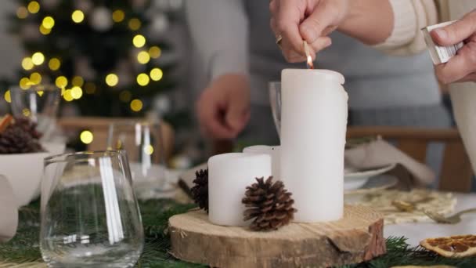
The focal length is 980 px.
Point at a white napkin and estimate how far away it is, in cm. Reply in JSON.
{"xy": [387, 157], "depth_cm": 153.3}
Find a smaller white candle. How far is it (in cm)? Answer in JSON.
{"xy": [232, 184], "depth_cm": 108.9}
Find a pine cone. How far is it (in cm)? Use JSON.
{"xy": [268, 204], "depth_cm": 106.3}
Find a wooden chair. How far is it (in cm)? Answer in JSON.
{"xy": [419, 146], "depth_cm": 192.5}
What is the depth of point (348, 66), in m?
2.251
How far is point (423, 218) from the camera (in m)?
1.337
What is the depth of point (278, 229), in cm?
107.0
